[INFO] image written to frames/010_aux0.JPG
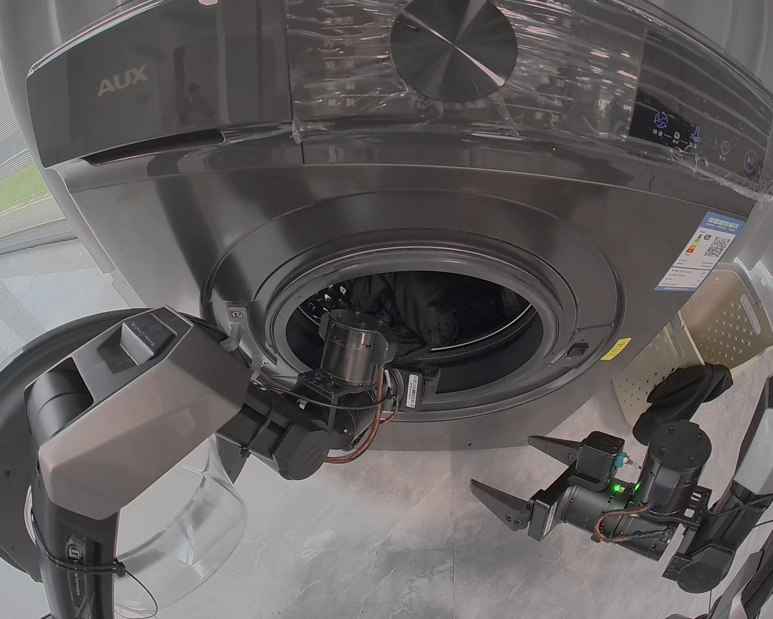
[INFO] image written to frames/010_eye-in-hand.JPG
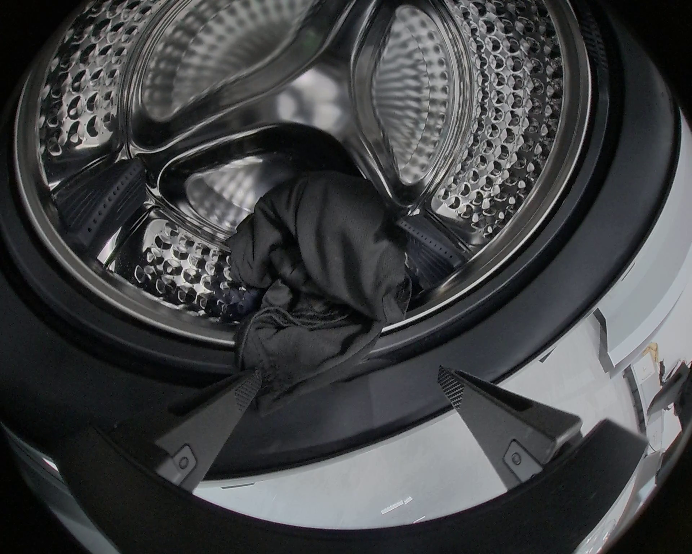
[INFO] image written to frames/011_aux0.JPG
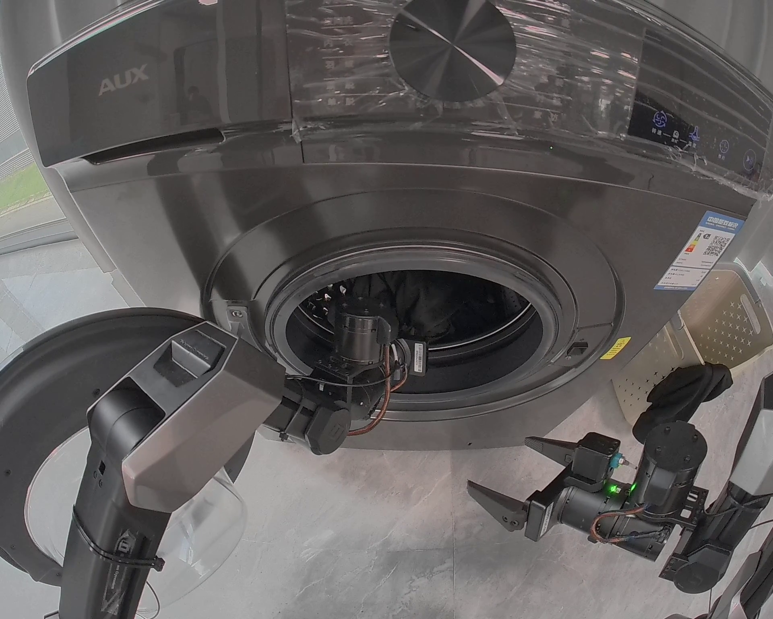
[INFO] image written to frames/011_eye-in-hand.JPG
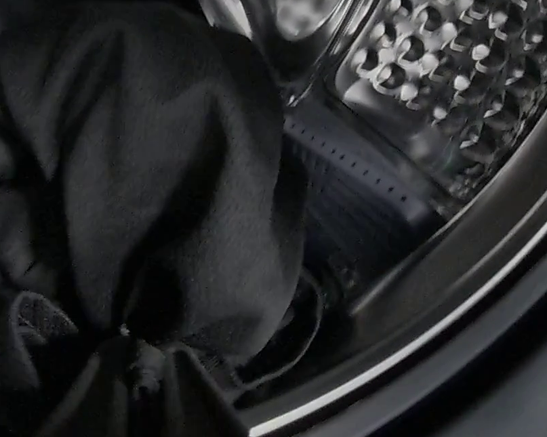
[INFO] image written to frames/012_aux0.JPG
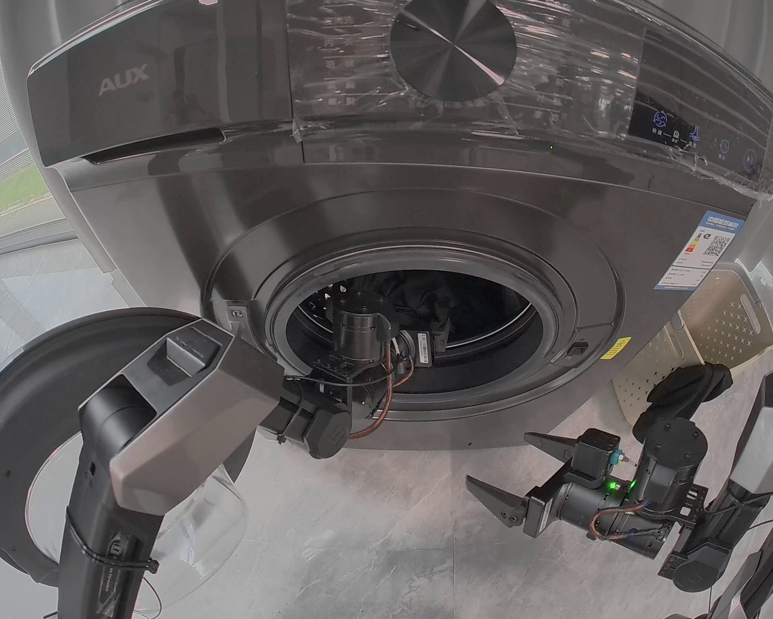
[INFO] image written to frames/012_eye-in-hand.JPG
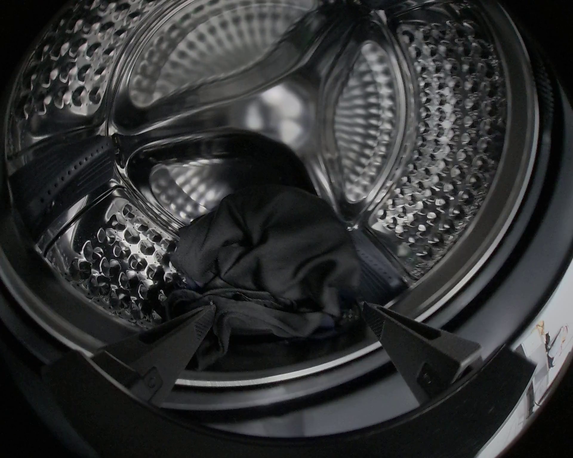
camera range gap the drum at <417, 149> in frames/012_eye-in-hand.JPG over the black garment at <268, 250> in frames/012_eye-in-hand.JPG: 3.1 inches
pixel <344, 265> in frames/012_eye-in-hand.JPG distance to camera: 4.4 inches
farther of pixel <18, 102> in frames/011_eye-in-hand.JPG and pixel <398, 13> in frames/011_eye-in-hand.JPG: pixel <398, 13> in frames/011_eye-in-hand.JPG
